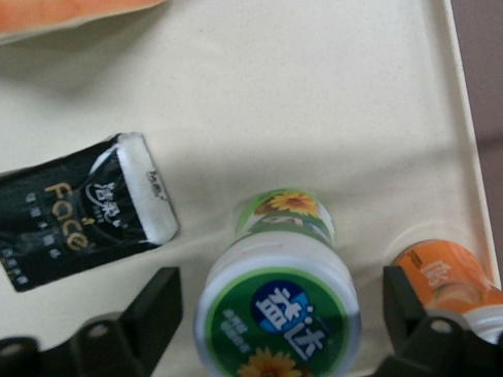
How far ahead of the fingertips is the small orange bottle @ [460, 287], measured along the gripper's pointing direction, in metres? The small orange bottle @ [460, 287] is 0.009 metres ahead.
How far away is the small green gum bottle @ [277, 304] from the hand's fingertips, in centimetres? Looks like 3.4 centimetres.
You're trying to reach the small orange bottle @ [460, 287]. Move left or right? It's right for the small orange bottle @ [460, 287].
